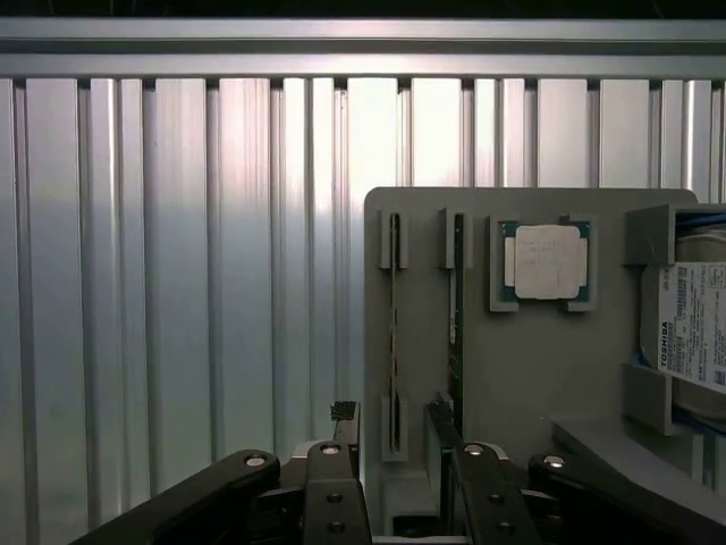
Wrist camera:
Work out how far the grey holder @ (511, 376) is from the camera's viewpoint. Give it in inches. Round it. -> 11 inches
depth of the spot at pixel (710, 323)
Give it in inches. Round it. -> 8 inches
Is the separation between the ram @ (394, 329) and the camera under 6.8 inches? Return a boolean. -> false
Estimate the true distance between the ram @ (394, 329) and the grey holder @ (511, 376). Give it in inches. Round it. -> 3 inches
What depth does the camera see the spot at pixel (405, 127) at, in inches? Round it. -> 11 inches
